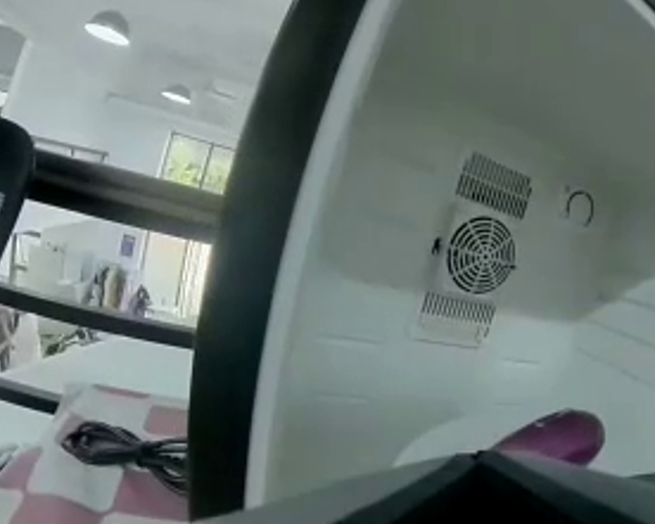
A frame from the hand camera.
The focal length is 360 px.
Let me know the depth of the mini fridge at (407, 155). roughly 31.9 cm
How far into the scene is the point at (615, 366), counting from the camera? roughly 31.6 cm
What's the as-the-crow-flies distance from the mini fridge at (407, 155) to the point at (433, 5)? roughly 14.5 cm
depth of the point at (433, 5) roughly 18.5 cm
